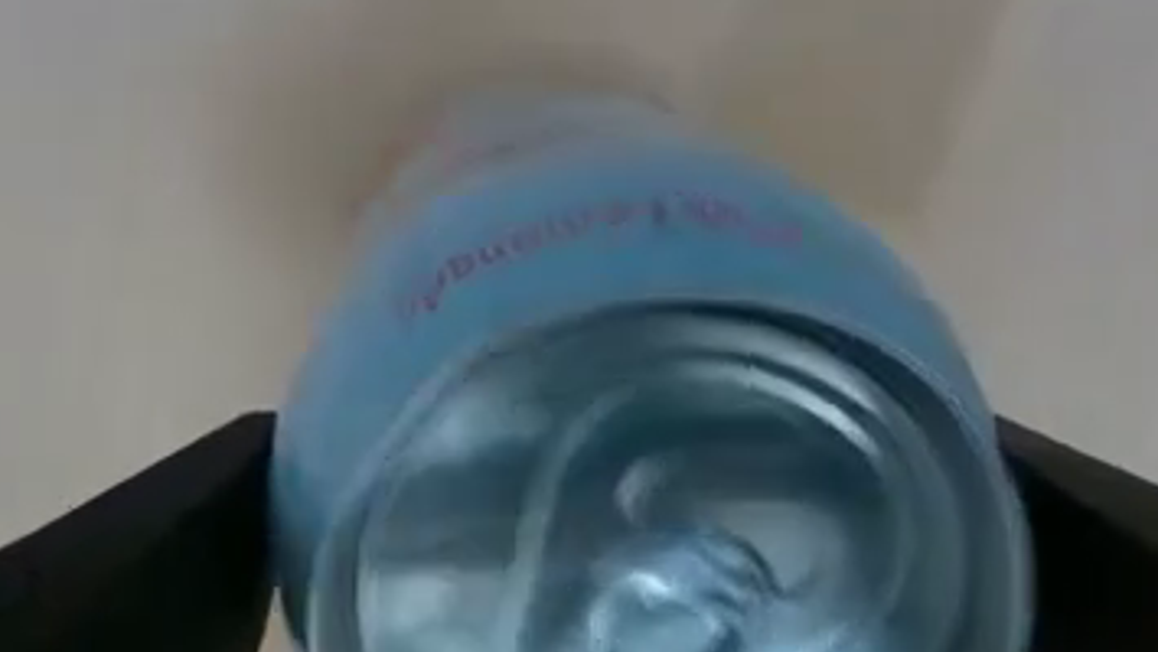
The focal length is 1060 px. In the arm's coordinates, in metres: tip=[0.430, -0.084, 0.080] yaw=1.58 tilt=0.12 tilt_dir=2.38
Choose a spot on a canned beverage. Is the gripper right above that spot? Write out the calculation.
Canned beverage: pixel (654, 526)
Where the gripper would land: (596, 455)
Error right in the image ≈ -0.001 m
Error up in the image ≈ 0.008 m, after correcting for the viewing angle (in raw pixels, the point is below the landing spot)
Image right, in the arm's axes = (cos(yaw), sin(yaw)) = (cos(1.58), sin(1.58)) = (-0.009, 1.000)
Image up, in the arm's axes = (-sin(yaw), cos(yaw)) = (-1.000, -0.009)
Move = error right * image right + error up * image up = -0.001 * (-0.009, 1.000) + 0.008 * (-1.000, -0.009) = (-0.008, -0.001) m
Goal = tip + move = (0.430, -0.084) + (-0.008, -0.001) = (0.422, -0.085) m
Length of the move = sqrt((-0.008)^2 + (-0.001)^2) = 0.008 m
Lined up (within 0.02 m)? 0.008 < 0.02, so yes
